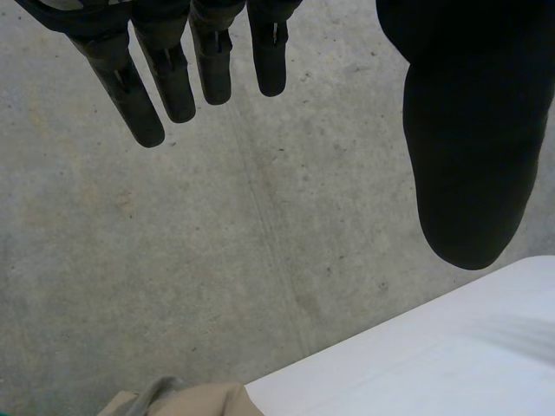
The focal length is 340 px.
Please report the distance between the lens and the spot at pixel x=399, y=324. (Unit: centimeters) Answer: 70.7 cm.
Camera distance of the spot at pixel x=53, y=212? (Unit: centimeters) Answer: 59.5 cm.
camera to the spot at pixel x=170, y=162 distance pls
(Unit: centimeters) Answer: 65.7 cm.
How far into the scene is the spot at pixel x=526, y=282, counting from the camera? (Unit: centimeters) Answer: 71.2 cm.
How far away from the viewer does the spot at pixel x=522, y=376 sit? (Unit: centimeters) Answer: 43.2 cm.
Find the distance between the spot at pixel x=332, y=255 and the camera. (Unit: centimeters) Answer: 73.2 cm.
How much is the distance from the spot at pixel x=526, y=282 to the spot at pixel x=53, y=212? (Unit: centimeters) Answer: 94.0 cm.
